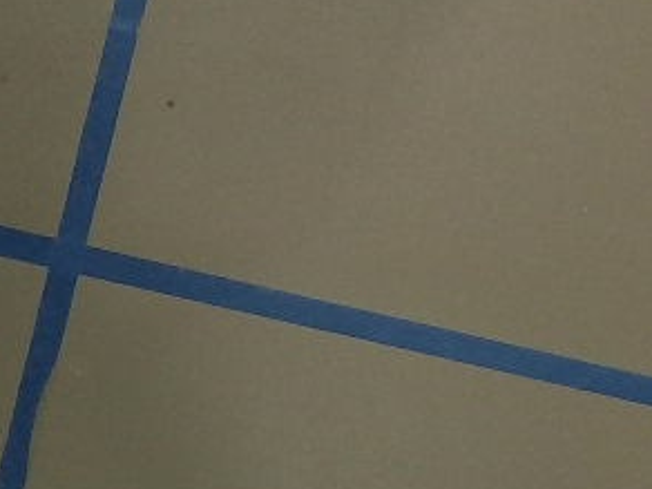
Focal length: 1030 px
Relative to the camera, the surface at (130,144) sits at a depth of 0.337m.
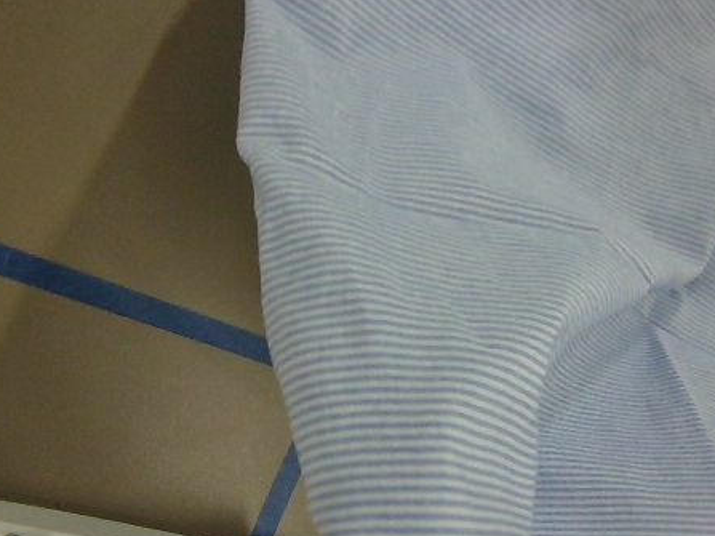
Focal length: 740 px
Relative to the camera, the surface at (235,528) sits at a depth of 0.286m.
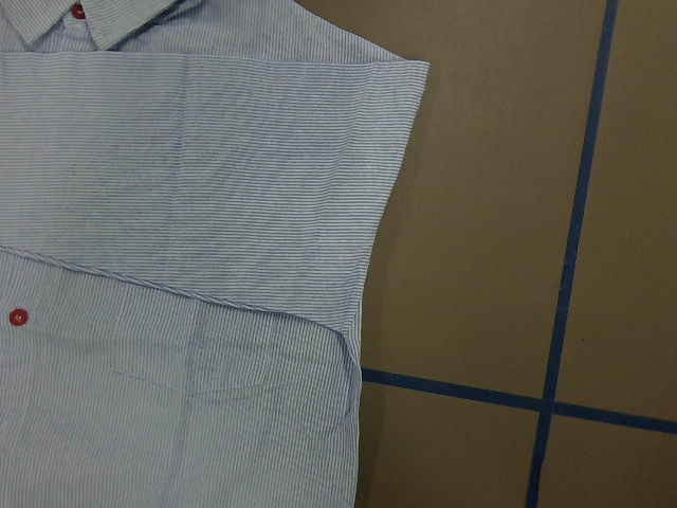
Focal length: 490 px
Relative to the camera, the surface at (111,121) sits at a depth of 0.374m.
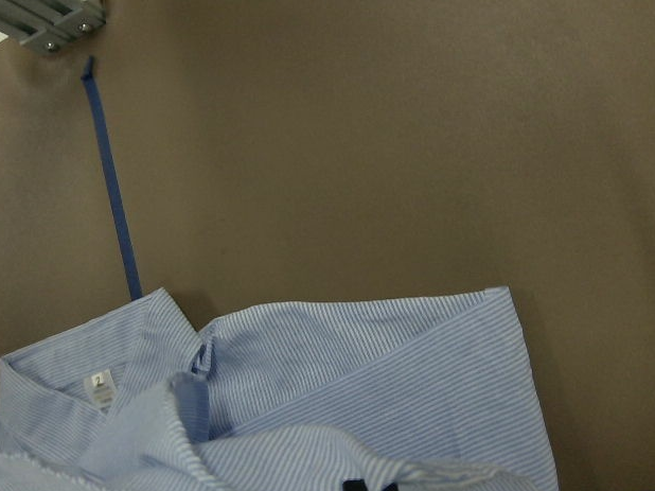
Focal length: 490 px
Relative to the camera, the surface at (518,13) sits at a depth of 0.268m.
